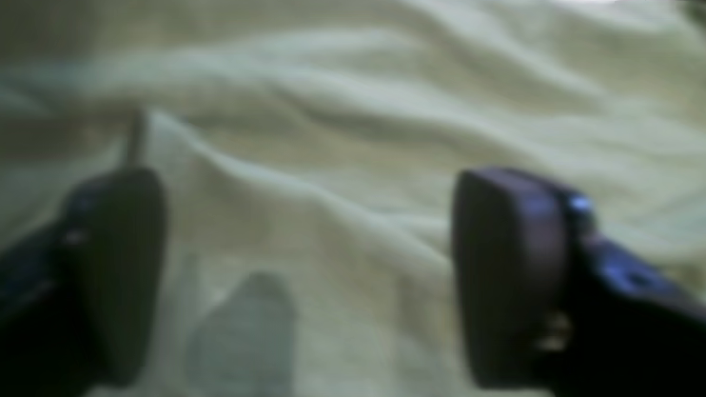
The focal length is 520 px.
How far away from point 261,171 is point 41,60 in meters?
0.076

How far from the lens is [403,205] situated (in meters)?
0.197

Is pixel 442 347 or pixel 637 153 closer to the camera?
pixel 442 347

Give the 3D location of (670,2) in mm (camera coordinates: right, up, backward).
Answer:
(176, 109, -304)

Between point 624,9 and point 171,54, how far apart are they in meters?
0.236

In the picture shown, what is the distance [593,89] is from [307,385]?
0.639 feet

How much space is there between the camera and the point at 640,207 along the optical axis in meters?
0.254

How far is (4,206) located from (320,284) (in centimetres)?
10.0

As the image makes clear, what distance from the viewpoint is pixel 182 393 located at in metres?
0.150

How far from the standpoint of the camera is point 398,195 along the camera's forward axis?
0.198 m

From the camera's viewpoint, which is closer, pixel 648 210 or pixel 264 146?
pixel 264 146

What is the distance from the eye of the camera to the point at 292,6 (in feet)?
0.655

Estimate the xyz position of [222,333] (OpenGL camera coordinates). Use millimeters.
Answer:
(-42, -43, -160)

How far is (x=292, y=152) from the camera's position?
185 mm

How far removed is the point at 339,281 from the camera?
0.180m

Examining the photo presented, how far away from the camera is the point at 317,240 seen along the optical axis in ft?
0.587

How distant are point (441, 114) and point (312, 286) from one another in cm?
9.0

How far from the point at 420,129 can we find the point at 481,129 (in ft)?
0.098

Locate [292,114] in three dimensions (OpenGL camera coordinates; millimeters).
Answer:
(-22, 30, -189)

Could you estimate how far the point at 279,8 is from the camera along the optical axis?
197mm

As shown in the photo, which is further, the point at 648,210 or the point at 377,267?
the point at 648,210
